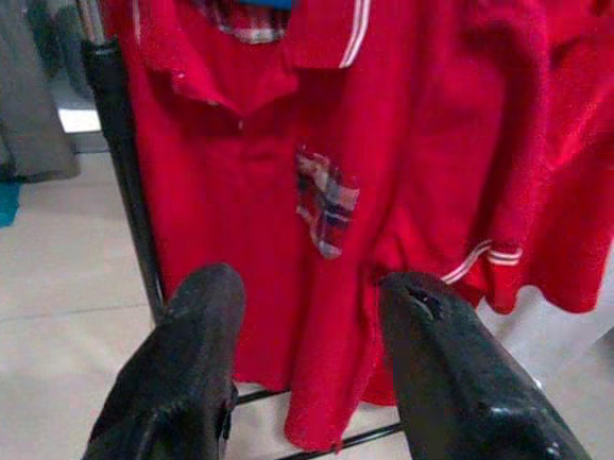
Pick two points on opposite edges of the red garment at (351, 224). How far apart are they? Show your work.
Actual span ~ 30.0 cm
Edge pixels: (153, 224), (531, 224)
Apparent span = 531 - 153 = 378 px
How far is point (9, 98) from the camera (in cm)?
103.5
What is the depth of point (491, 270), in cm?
33.6
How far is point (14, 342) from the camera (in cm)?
88.9
